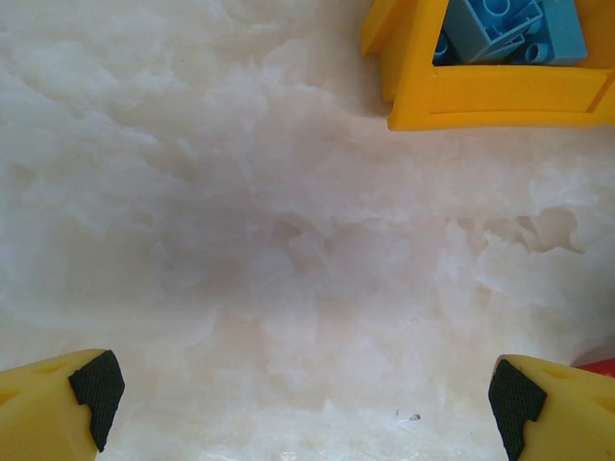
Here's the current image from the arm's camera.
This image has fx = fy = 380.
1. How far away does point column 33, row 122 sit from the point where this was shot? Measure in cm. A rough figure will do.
17 cm
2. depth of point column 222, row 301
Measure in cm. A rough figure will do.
17 cm
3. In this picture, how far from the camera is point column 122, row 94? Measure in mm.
178 mm
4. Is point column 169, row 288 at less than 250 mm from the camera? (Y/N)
Y
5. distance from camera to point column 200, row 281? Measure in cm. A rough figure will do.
17 cm
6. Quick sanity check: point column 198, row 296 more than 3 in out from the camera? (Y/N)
Y
